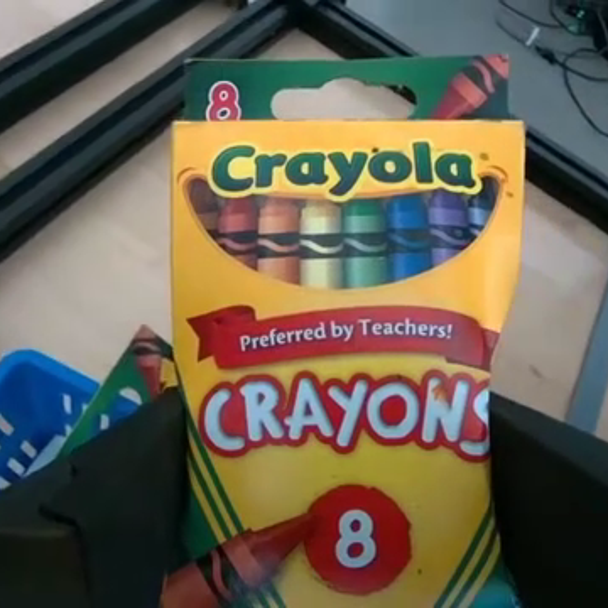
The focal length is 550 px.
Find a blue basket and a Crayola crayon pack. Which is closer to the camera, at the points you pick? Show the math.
Blue basket: at (26, 406), depth ≈ 18.6 cm
Crayola crayon pack: at (348, 218), depth ≈ 9.4 cm
Comparison: 9.4 < 18.6
Closer: Crayola crayon pack
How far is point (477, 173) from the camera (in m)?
0.10
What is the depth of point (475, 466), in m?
0.09
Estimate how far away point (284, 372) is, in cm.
9.1
